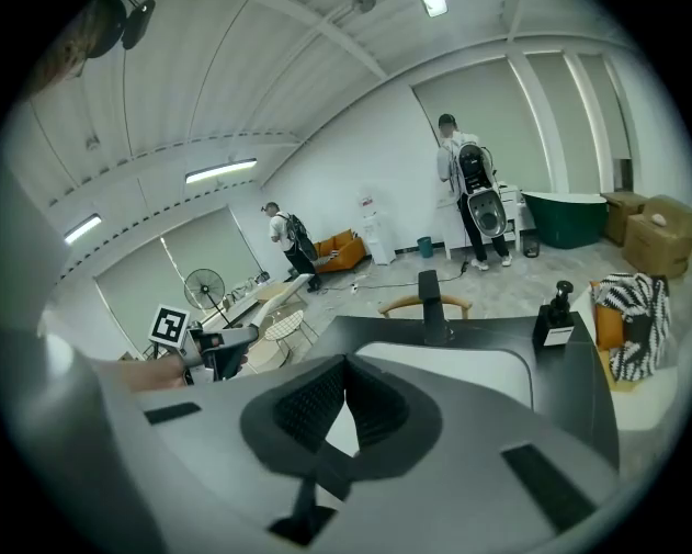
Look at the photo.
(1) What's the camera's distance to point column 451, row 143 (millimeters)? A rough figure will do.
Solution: Somewhere near 1118 millimetres.
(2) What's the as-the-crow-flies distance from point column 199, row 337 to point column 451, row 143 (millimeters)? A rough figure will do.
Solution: It comes to 2022 millimetres.
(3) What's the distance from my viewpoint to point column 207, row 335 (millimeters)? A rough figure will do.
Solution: That's 228 millimetres.
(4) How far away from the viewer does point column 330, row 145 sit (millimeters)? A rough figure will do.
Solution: Point column 330, row 145 sits about 2378 millimetres away.
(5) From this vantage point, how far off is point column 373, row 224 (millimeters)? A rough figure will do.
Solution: I'd say 2444 millimetres.
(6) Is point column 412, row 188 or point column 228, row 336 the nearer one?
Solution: Point column 228, row 336 is closer to the camera.
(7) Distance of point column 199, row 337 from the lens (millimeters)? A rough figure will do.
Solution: 216 millimetres from the camera.
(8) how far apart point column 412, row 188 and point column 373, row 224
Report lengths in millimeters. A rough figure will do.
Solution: Around 802 millimetres.
